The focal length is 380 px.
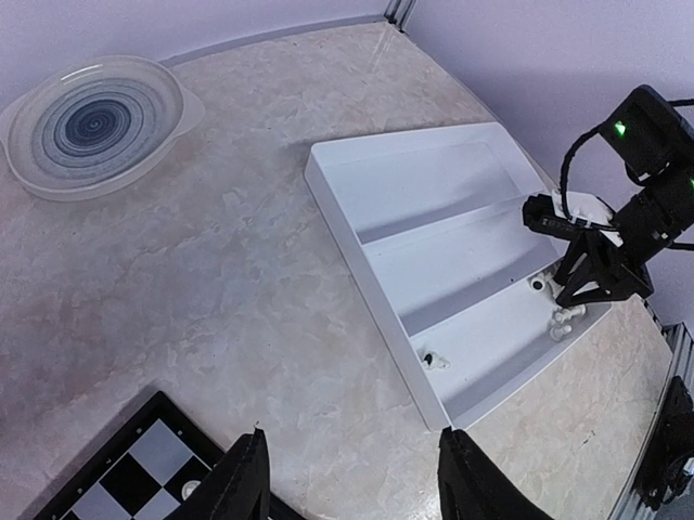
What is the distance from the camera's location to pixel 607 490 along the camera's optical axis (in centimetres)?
29.7

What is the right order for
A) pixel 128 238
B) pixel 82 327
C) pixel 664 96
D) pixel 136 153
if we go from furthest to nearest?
pixel 664 96, pixel 136 153, pixel 128 238, pixel 82 327

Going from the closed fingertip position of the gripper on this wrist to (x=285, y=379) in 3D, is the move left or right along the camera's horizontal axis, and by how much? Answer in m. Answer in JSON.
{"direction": "left", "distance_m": 0.047}

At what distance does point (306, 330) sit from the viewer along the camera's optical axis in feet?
0.947

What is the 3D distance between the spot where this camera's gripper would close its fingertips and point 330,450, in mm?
181

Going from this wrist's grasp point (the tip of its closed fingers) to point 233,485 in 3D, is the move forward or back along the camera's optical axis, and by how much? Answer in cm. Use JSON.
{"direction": "back", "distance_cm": 2.6}

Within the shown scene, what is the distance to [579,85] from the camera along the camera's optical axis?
0.446 m

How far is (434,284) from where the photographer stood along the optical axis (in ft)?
1.117

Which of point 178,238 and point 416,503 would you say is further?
point 178,238

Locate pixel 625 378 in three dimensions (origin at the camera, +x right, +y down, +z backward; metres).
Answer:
(0.340, 0.145, -0.370)

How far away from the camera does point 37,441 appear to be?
7.34 inches

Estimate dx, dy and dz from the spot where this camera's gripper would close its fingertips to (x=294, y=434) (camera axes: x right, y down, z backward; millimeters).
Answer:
(-39, 73, -157)

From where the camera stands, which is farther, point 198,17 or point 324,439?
point 198,17

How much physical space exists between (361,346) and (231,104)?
0.275 m

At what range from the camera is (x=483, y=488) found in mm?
64

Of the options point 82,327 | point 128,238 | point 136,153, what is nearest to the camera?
point 82,327

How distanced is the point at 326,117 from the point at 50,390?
1.207ft

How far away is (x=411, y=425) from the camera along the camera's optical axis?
279 millimetres

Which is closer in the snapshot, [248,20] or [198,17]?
[198,17]

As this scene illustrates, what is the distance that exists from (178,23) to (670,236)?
22.09 inches

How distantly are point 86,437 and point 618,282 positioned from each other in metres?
0.446

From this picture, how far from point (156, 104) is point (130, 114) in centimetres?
2.8

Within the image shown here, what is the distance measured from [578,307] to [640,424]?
189 millimetres

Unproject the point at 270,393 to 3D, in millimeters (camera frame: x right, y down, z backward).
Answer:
(-55, 95, -259)

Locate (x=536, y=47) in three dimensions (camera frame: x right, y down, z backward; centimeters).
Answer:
(28.2, -32.0, -46.5)

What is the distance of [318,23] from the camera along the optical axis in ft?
1.658

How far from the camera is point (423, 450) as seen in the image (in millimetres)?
272
